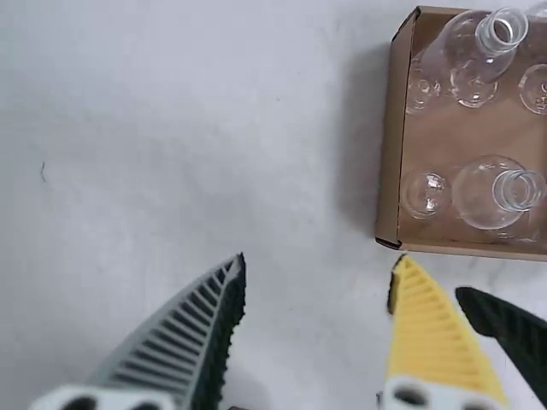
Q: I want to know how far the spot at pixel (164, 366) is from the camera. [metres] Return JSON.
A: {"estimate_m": 0.083}
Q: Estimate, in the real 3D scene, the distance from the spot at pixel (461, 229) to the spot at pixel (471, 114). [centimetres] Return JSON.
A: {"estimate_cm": 8.8}
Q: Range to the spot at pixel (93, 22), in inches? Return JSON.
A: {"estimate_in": 11.2}
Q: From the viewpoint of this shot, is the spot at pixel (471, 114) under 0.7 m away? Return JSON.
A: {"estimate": true}
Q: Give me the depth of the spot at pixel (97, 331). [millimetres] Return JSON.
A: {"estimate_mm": 276}
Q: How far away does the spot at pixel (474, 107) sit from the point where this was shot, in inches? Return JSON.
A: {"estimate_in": 11.5}
